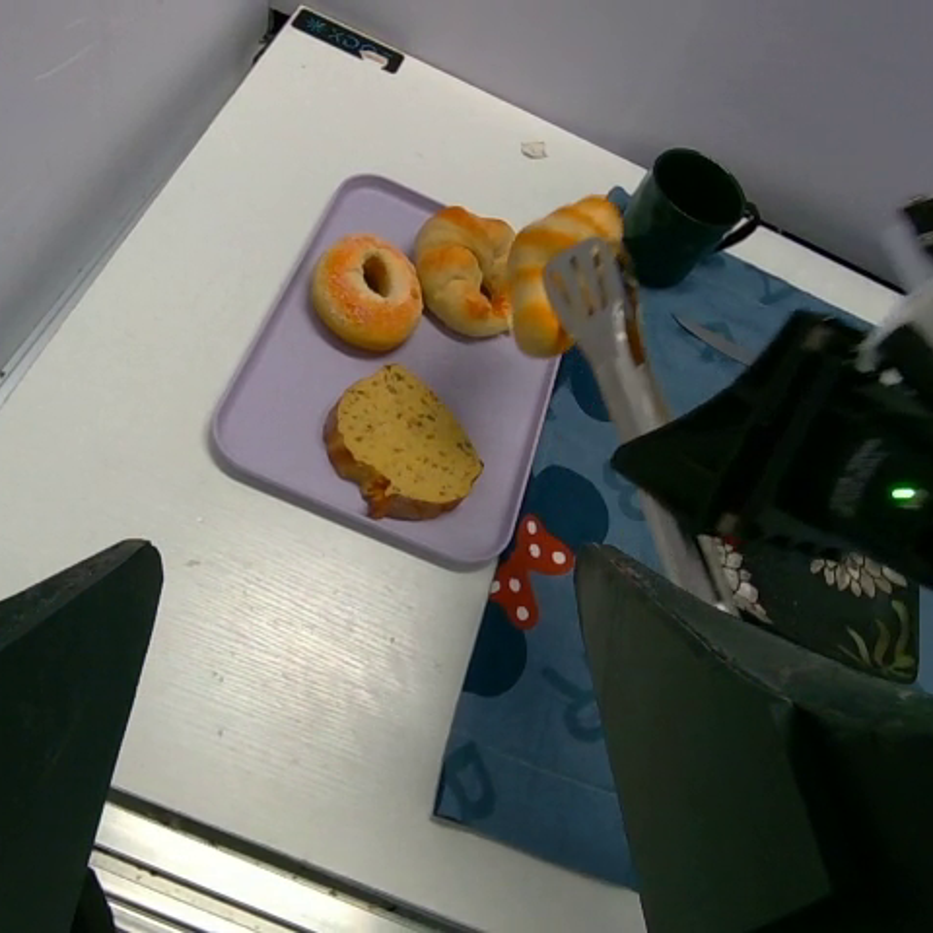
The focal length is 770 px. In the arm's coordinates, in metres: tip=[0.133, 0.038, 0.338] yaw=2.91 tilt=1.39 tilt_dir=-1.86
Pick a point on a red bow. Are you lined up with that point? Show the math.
Red bow: at (537, 552)
Spot straight below the gripper: (214, 771)
Offset right in the picture ≈ 0.207 m
Offset up in the picture ≈ 0.151 m
Picture right, in the arm's axes = (cos(yaw), sin(yaw)) = (cos(2.91), sin(2.91)) = (-0.973, 0.230)
Picture up, in the arm's axes = (-sin(yaw), cos(yaw)) = (-0.230, -0.973)
Move = offset right × picture right + offset up × picture up = 0.207 × (-0.973, 0.230) + 0.151 × (-0.230, -0.973) = (-0.236, -0.099) m
Goal = tip + move = (0.133, 0.038) + (-0.236, -0.099) = (-0.103, -0.061) m
Distance to move = √((-0.236)² + (-0.099)²) = 0.256 m
Lined up (within 0.02 m)? 0.256 ≥ 0.02, so no
